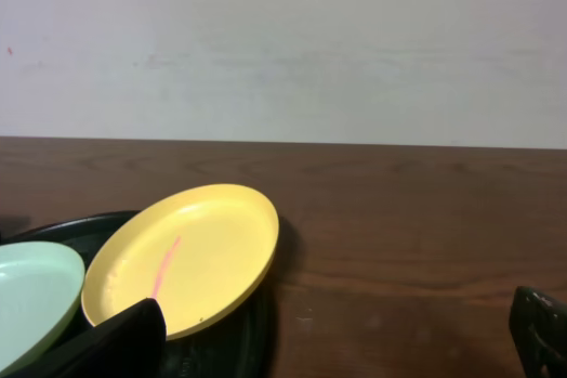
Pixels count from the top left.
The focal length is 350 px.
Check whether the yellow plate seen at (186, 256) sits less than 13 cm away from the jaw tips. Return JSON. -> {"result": false}
